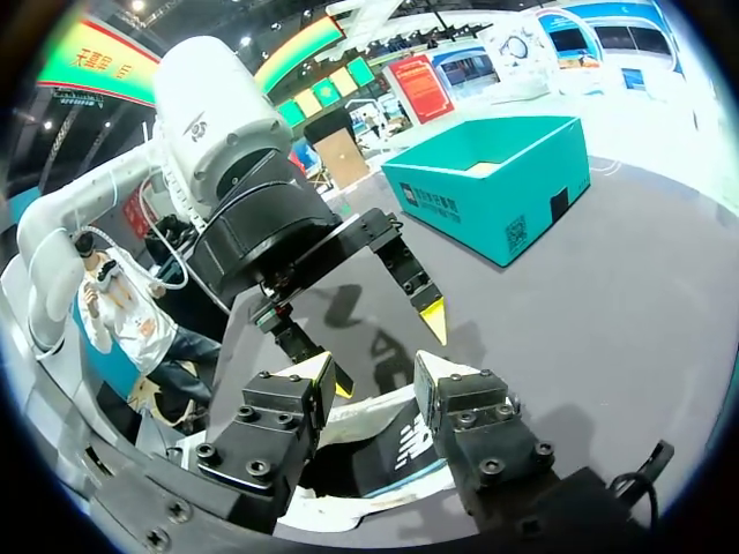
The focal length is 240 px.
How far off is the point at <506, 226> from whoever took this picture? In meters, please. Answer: ~0.282 m
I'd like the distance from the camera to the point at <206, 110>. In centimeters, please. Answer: ~11.5 cm
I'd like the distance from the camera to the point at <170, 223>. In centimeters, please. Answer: ~157.8 cm
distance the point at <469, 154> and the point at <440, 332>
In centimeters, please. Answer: ~61.7 cm
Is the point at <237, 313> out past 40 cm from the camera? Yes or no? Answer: Yes
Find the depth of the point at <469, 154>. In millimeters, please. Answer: ~612 mm
